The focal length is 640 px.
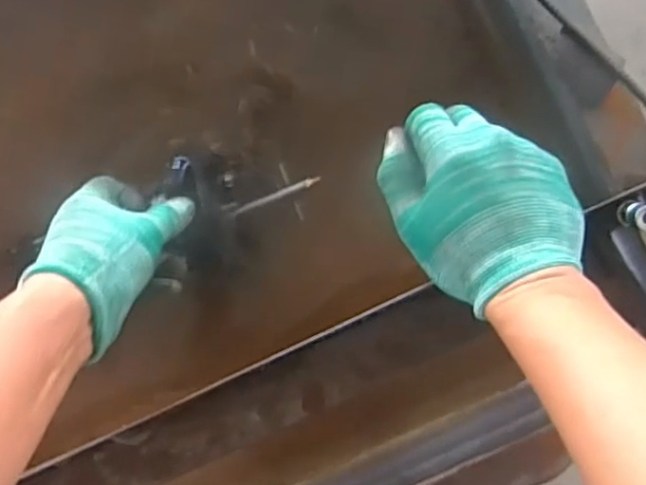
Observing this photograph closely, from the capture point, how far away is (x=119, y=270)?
1.337 ft

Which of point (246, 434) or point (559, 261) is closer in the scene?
point (559, 261)

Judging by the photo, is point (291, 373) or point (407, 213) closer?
point (407, 213)

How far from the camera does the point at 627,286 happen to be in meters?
0.417

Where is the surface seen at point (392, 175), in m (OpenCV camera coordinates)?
(0.044, -0.042, 0.389)

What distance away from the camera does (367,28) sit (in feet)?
2.022

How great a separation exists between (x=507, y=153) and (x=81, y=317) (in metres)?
0.265

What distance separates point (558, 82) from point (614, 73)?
0.125 ft

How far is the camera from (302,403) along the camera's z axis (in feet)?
1.490

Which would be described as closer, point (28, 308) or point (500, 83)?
point (28, 308)

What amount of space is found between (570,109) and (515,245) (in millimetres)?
147

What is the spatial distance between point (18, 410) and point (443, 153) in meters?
0.260

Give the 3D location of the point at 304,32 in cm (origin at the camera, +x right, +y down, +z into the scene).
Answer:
(-1.6, -21.1, 63.0)

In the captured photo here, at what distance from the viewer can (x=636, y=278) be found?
1.329 feet

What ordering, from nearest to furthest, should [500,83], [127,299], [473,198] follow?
[473,198], [127,299], [500,83]

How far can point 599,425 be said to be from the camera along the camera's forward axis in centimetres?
28.0

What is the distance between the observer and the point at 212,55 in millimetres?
630

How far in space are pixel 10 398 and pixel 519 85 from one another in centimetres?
45.4

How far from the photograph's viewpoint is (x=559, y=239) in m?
0.363

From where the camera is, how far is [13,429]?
13.70 inches

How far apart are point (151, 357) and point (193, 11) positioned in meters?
0.328

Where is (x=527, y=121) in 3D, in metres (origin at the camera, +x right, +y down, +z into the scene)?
(0.188, -0.110, 0.561)

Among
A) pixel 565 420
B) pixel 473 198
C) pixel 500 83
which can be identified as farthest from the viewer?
pixel 500 83
